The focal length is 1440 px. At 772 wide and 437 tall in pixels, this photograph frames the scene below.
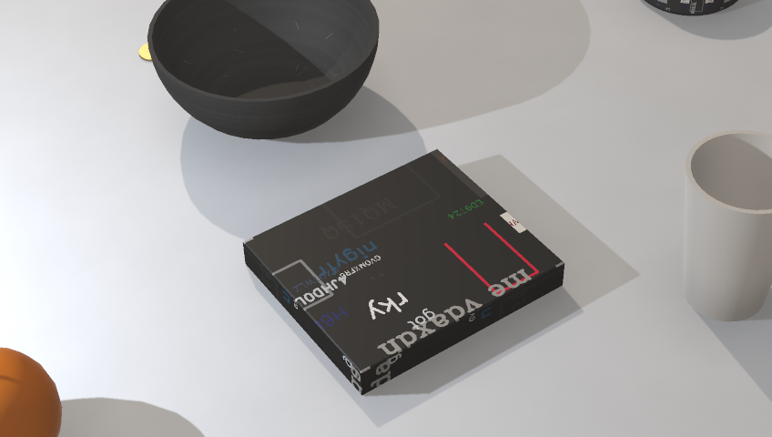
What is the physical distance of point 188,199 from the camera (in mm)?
932

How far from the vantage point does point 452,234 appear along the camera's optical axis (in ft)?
2.87

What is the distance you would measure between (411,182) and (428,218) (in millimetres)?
34

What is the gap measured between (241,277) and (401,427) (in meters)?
0.15

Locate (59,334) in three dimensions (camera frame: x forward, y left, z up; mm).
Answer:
(849, 192, -68)

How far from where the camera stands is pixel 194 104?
92.0 cm

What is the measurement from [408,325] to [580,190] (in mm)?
176

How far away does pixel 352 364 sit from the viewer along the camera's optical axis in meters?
0.80

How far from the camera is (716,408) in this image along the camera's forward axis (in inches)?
31.52

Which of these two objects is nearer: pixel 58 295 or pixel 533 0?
pixel 58 295

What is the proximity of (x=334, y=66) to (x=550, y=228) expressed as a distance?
8.10 inches

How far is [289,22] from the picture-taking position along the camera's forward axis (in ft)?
3.37

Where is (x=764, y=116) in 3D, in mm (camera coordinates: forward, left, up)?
(982, -258, 69)

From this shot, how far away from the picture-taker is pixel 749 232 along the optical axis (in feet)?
2.58

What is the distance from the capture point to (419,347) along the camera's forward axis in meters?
0.82

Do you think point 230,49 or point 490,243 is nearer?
point 490,243

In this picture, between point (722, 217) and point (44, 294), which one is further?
point (44, 294)
